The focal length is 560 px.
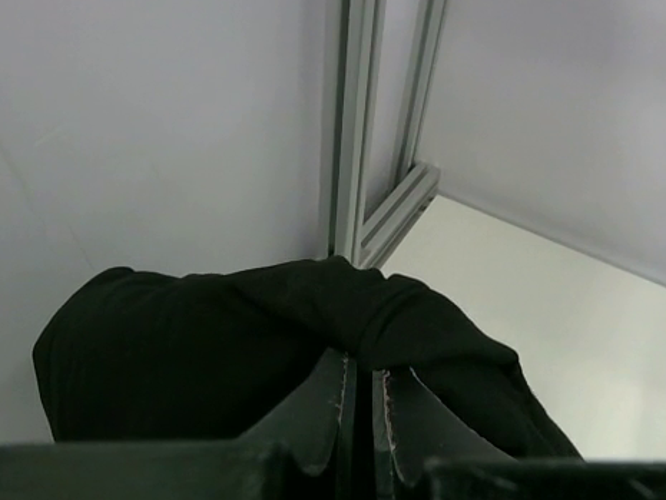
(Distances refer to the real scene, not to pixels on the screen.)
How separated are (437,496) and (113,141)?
1.183ft

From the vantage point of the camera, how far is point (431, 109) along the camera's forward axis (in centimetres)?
83.1

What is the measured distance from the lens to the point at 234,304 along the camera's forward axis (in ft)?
0.497

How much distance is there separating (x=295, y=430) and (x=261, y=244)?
0.495 m

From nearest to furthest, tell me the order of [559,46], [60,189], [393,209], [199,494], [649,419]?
[199,494] → [60,189] → [649,419] → [559,46] → [393,209]

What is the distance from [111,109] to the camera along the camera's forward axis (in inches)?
13.46

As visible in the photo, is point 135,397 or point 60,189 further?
point 60,189

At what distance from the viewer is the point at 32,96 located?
0.974 feet

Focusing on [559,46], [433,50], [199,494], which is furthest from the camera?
[433,50]

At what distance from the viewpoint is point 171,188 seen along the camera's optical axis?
0.418 meters

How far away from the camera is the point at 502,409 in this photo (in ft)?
0.407

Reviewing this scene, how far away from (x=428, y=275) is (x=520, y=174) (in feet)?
0.714

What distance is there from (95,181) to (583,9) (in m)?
0.582

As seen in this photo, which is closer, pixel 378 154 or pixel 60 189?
pixel 60 189

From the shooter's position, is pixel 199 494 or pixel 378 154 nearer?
pixel 199 494

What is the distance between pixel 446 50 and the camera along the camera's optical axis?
768 mm

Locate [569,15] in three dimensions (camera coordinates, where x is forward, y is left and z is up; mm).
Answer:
(659, -282, 280)

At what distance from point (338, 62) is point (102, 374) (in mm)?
399

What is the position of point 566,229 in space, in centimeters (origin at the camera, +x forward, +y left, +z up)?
(83.0, -35.4, 3.0)

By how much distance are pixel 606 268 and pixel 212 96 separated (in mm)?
623

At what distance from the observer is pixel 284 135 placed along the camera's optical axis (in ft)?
1.698

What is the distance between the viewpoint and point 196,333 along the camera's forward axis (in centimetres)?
15.6

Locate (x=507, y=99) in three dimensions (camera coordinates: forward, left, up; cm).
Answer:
(76.2, -24.0, 20.6)
